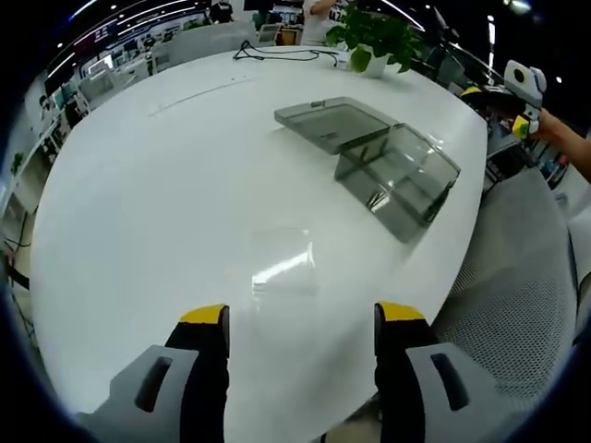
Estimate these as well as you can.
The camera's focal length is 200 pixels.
Checking: how far is pixel column 374, row 70 from my camera right now, in millimetres? No need to be exact. Answer in JSON. -> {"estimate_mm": 494}
Tell me how far it is between pixel column 374, row 70 and pixel column 259, row 287. Measure in millimetres. No need to be exact. Answer in JSON. -> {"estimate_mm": 738}
Estimate, in the real 3D scene, the distance from pixel column 294, row 132 to pixel column 180, row 216. Measure in millimetres. No need to be exact. Answer in JSON. -> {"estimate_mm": 187}
Find the distance between pixel column 259, row 287 and the camera. Measure in millimetres. No need to be exact. Answer in JSON. -> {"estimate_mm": 145}
How far does pixel column 453, row 182 lie from the point of view of this shot, in millimetres? No need to be exact. Answer in JSON. -> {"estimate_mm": 184}
i need the depth for pixel column 212, row 149
Measure in millimetres. No need to be exact. Answer in JSON. -> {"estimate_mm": 223}
Please identify which of pixel column 294, row 132 and pixel column 162, row 179 is nearest the camera. Answer in JSON. -> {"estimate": "pixel column 162, row 179"}
Give the 3D distance separating pixel column 162, row 179 and pixel column 453, row 182. Measure in millimetres. No need to be exact. Answer in JSON. -> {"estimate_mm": 361}
